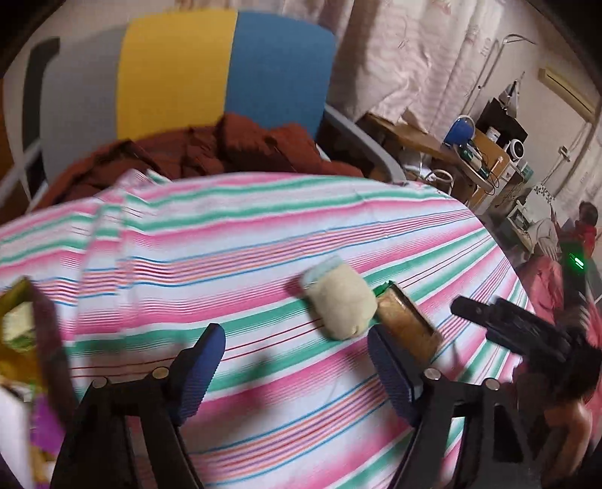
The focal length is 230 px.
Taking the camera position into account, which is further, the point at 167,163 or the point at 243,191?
the point at 167,163

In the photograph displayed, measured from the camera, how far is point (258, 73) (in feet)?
1.840

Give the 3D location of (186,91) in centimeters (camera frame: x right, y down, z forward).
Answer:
(-33.9, -53.1, 51.5)

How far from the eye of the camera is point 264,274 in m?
0.233

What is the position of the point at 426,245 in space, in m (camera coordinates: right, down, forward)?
(0.216, -0.029, 0.341)

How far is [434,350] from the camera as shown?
205 mm

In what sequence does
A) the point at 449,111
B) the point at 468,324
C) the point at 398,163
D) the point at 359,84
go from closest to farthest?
1. the point at 468,324
2. the point at 359,84
3. the point at 398,163
4. the point at 449,111

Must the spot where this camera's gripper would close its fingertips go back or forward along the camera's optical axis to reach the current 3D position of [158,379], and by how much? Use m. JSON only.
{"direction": "back", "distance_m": 0.061}

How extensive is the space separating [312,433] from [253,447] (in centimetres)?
4.8

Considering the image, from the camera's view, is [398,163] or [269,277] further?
[398,163]

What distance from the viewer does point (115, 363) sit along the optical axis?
0.133 metres

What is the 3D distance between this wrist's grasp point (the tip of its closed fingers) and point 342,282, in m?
0.086

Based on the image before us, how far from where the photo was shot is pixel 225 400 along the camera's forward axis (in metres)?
0.151

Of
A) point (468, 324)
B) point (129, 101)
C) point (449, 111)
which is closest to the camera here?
point (468, 324)

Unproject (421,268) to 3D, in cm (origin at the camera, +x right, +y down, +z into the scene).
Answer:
(18.2, 0.9, 30.3)

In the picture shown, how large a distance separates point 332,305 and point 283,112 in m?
0.749

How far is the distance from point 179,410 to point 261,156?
0.391 m

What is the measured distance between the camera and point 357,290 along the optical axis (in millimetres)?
202

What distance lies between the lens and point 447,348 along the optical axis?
230 mm

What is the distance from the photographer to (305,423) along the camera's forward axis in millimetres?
154

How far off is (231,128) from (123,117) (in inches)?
16.34

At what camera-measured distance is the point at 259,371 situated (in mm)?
174

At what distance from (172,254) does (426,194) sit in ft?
1.661

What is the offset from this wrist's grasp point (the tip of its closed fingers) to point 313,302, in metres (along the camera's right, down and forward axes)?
(0.017, 0.002, 0.081)

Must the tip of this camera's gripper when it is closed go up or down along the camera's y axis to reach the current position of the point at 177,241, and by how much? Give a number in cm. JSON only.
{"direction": "up", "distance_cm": 5.8}

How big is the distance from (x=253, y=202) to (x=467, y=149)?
5.383 ft
